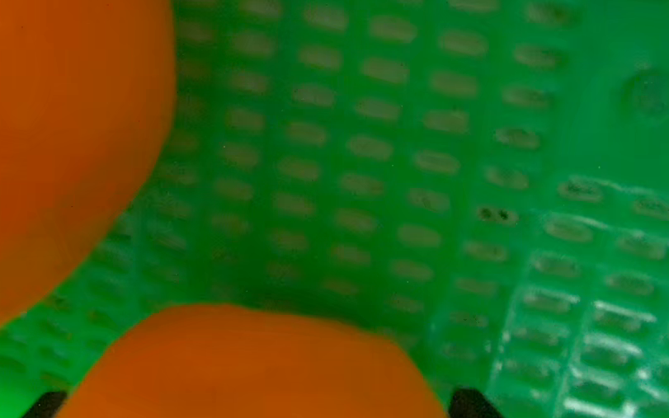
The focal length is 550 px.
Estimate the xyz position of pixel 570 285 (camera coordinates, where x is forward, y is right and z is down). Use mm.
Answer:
(112, 41, 12)

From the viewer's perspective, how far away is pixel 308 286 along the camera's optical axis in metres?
0.116

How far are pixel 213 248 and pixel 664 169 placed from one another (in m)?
0.082

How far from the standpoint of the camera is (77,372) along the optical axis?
12.9cm

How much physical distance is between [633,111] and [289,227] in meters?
0.063

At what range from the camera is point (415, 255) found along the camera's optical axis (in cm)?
11.2

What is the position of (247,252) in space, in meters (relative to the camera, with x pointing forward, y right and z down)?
(0.115, -0.018, 0.008)

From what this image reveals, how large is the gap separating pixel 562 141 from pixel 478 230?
0.068 feet

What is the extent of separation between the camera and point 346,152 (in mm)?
106

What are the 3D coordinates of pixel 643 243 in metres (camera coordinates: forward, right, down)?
(0.108, 0.052, 0.004)

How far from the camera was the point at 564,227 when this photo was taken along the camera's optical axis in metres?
0.108

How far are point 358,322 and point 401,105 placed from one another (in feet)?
0.138

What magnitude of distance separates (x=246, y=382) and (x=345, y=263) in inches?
1.75

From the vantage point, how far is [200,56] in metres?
0.101

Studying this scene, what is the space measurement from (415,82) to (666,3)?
40 millimetres

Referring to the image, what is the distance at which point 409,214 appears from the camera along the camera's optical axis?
4.30 inches

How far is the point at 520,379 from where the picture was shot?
120 mm

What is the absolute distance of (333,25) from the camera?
0.097 metres
